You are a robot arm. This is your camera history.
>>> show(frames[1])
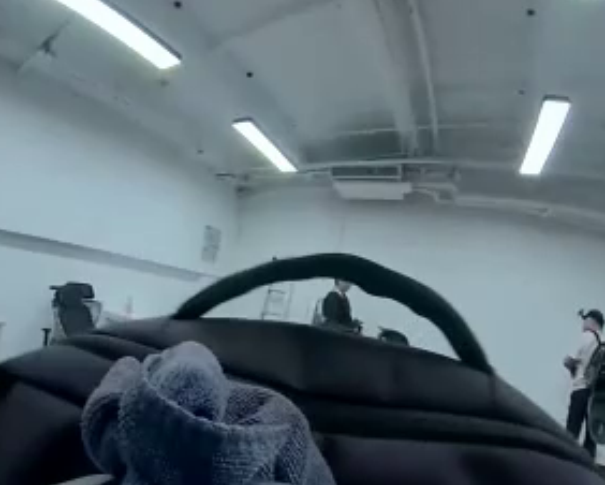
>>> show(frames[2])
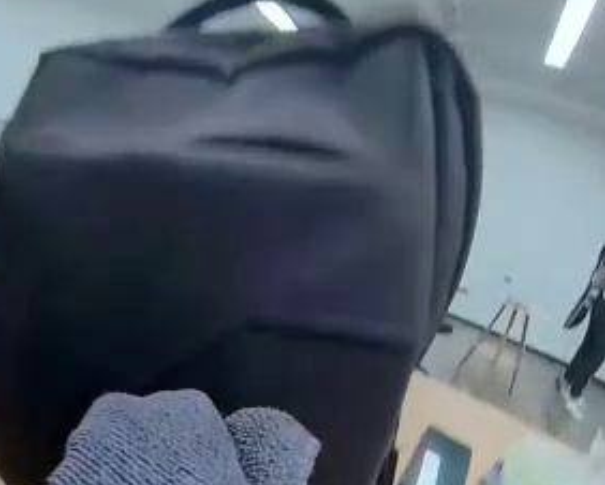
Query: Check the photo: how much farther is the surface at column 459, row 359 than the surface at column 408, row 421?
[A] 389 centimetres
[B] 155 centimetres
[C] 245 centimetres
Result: [C] 245 centimetres
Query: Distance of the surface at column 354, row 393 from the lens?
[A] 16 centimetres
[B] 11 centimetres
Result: [B] 11 centimetres
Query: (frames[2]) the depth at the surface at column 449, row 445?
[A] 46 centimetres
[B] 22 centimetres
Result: [A] 46 centimetres
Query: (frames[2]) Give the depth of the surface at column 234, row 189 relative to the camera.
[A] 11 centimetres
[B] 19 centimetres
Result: [A] 11 centimetres
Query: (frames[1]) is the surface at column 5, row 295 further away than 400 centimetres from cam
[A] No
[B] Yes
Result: [A] No
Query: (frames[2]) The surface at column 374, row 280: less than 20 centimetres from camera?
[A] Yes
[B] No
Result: [A] Yes
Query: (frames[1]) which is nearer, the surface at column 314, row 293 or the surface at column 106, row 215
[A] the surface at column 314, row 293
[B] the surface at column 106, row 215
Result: [B] the surface at column 106, row 215
